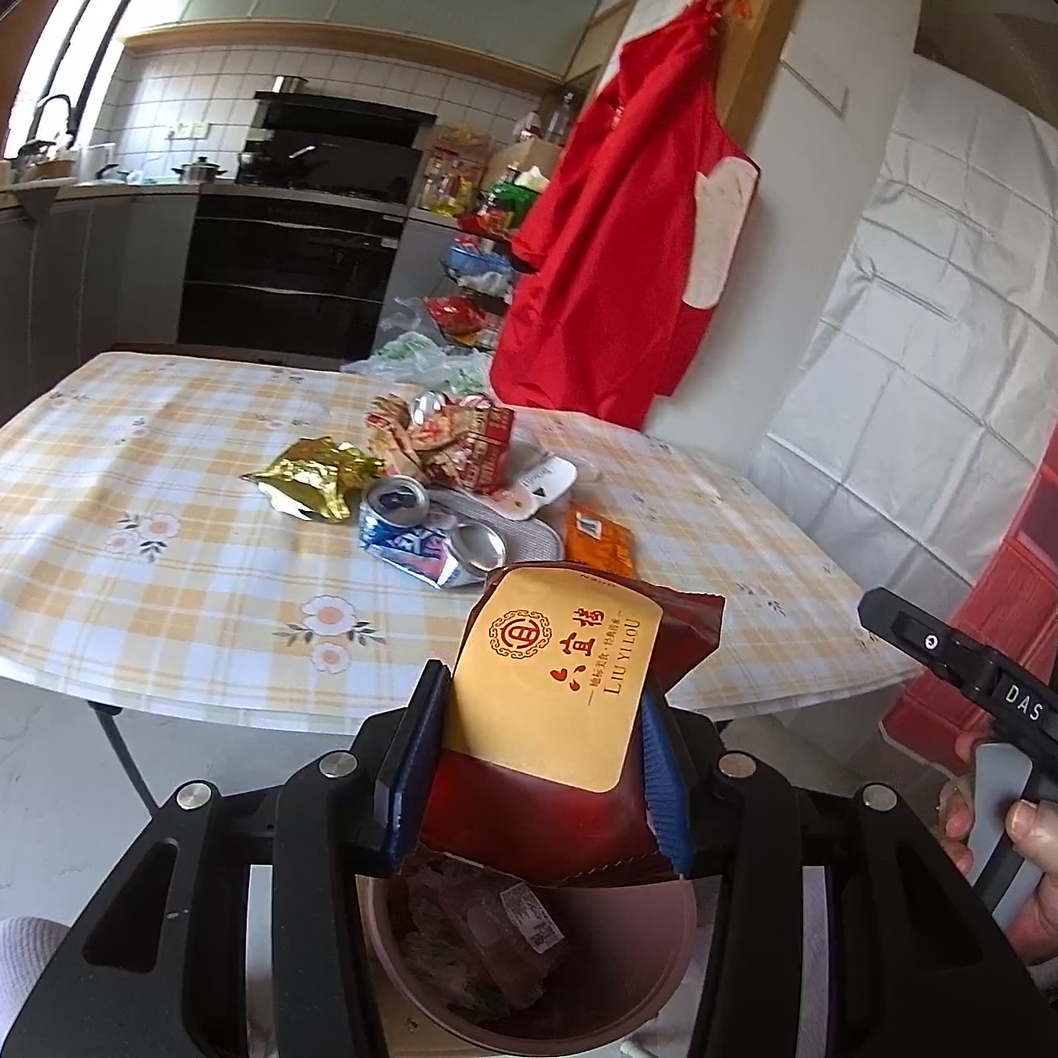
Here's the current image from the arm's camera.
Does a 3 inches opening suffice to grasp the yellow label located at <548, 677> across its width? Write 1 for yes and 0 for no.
1

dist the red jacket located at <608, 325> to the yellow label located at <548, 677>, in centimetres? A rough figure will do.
It's about 76 centimetres.

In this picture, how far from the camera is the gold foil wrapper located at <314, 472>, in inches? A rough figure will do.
17 inches or so.

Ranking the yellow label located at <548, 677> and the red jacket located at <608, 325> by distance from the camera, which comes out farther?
The red jacket is further.

